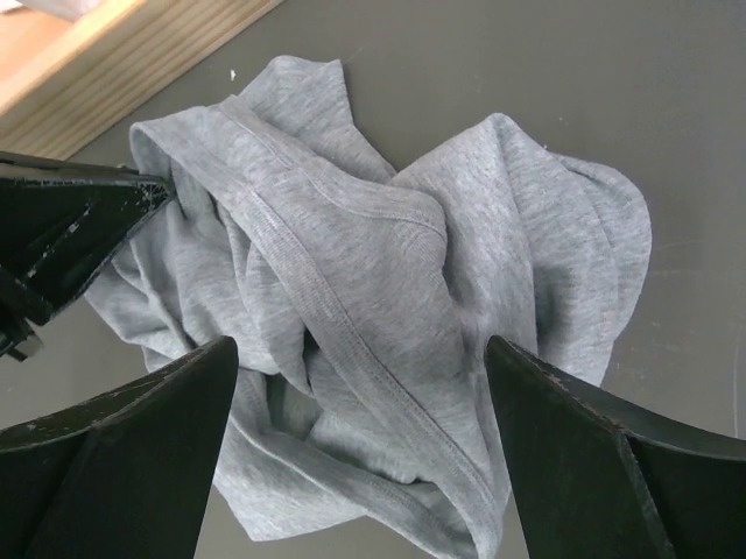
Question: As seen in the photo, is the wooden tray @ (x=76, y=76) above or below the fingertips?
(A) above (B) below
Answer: A

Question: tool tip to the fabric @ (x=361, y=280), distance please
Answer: 0.9 inches

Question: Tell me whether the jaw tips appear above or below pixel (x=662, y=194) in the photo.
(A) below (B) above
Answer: A

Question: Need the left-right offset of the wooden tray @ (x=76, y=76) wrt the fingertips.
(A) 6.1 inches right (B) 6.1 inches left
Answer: B

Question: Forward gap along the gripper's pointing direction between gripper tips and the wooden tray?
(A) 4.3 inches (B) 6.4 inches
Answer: B

